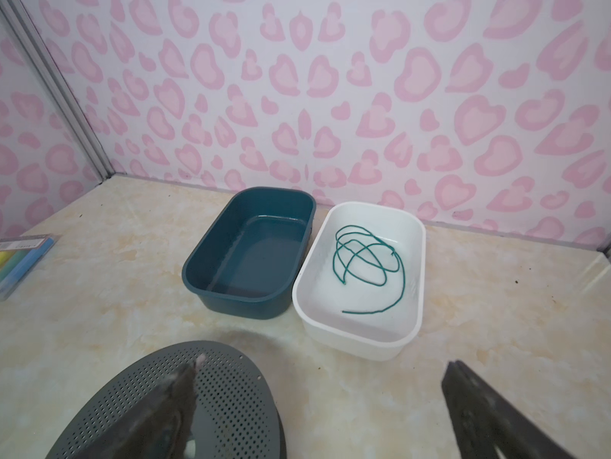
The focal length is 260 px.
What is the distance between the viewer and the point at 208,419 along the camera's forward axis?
240mm

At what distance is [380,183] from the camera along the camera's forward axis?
20.97 inches

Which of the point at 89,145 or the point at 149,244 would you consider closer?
the point at 149,244

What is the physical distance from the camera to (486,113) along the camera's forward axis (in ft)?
1.32

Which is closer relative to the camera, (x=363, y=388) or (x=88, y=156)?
(x=363, y=388)

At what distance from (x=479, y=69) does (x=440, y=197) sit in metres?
0.21

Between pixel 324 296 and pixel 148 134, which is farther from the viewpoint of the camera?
pixel 148 134

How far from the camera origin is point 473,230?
0.51 m

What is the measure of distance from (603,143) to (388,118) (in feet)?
1.08

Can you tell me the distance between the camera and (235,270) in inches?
17.71

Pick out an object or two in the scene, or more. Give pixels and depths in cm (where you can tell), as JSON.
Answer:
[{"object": "empty dark blue bin", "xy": [240, 307], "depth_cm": 35.1}, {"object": "loosely looped green cord", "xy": [363, 313]}, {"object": "white bin", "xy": [350, 349], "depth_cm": 31.5}]

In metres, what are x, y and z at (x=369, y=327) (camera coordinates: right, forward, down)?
(0.092, 0.357, 0.130)

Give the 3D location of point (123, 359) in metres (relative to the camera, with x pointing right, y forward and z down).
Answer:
(-0.244, 0.357, 0.163)

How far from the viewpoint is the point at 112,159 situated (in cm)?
74.6

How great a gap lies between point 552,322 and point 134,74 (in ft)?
2.84

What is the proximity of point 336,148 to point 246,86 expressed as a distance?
0.21 m

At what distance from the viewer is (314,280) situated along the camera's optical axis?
0.41 meters

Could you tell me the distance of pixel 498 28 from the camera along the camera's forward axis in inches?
13.52
